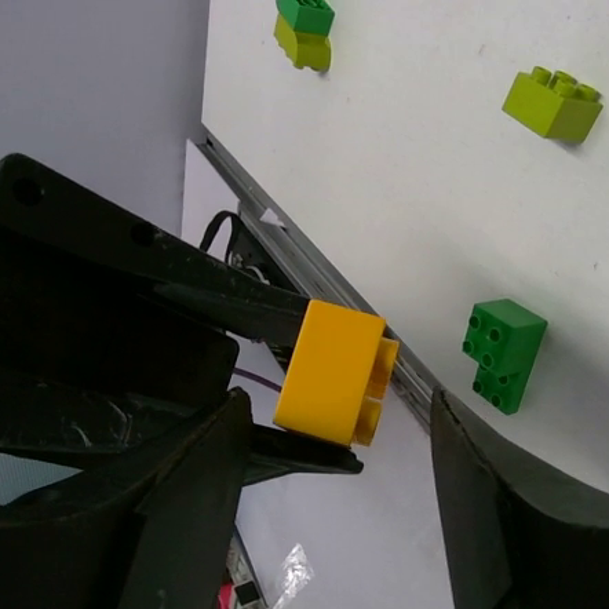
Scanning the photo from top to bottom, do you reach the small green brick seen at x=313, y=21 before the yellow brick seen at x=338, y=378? Yes
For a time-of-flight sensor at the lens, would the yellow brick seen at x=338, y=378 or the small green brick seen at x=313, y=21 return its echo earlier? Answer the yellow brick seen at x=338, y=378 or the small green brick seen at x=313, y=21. The yellow brick
